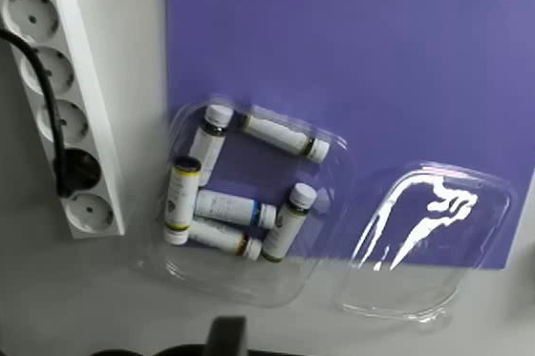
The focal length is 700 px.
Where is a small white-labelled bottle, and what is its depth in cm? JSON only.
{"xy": [212, 233], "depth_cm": 64.0}
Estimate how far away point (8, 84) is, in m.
0.585
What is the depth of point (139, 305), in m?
0.716
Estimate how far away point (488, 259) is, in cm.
68.7
